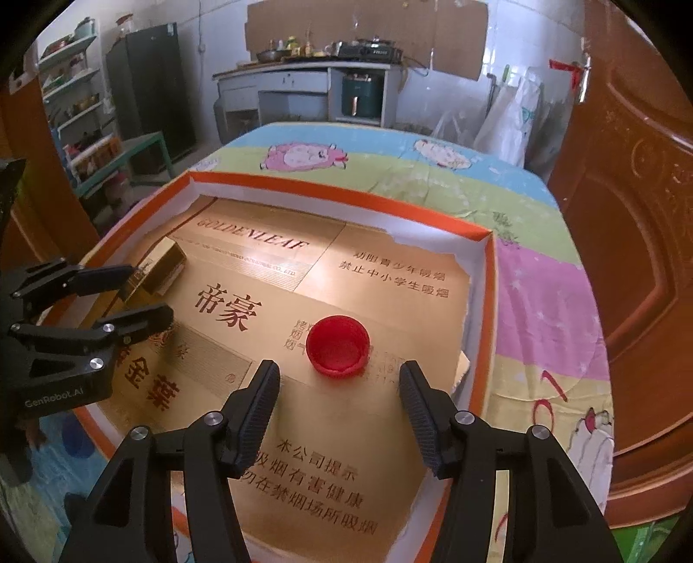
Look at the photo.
Between the spot at <360, 90> and the spot at <427, 395>, how far is it?
(A) 166.8 centimetres
(B) 306.8 centimetres
=> A
Give the depth of the spot at <405, 510> relative to the camera.
(A) 9.2 centimetres
(B) 26.0 centimetres
(C) 15.5 centimetres
(D) 43.8 centimetres
=> A
Report the depth value at the spot at <471, 364>.
(A) 47.1 centimetres
(B) 19.5 centimetres
(C) 30.3 centimetres
(D) 12.5 centimetres
=> D
What's the camera's distance to the spot at <331, 356>?
(A) 6.8 centimetres
(B) 13.5 centimetres
=> B
